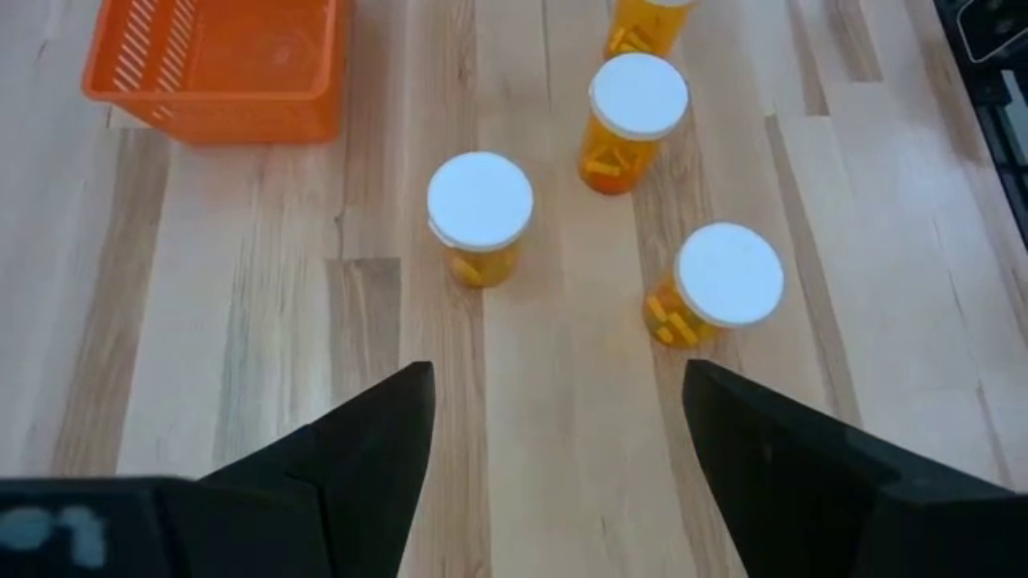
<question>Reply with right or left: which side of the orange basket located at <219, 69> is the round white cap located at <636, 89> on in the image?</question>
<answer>right</answer>
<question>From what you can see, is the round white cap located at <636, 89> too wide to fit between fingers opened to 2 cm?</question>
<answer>yes</answer>
